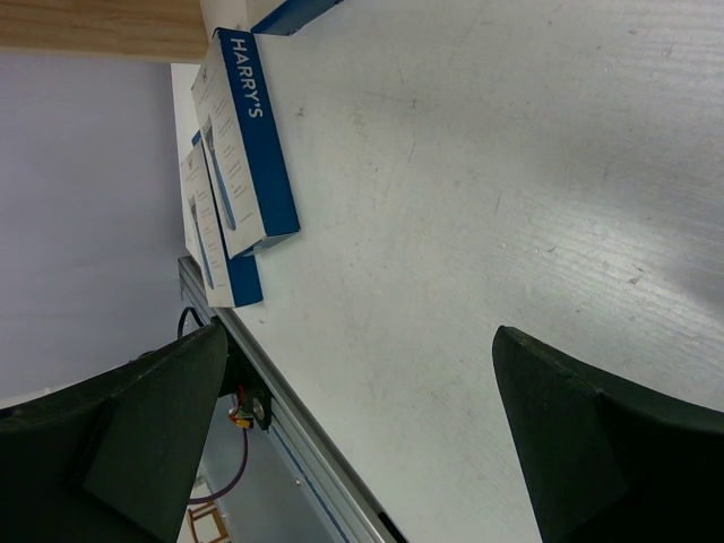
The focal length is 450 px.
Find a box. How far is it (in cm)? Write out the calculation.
Location: (232, 283)
Opposite edges: (191, 153), (239, 305)
Size in the image = √((239 − 191)² + (305 − 153)²) = 159 px
Real size ≈ 18.8 cm
Depth = focal length × real size ÷ size in the image = 450 × 18.8 ÷ 159 = 53.2 cm
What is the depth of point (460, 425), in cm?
27.2
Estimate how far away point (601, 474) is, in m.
0.079
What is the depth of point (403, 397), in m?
0.317
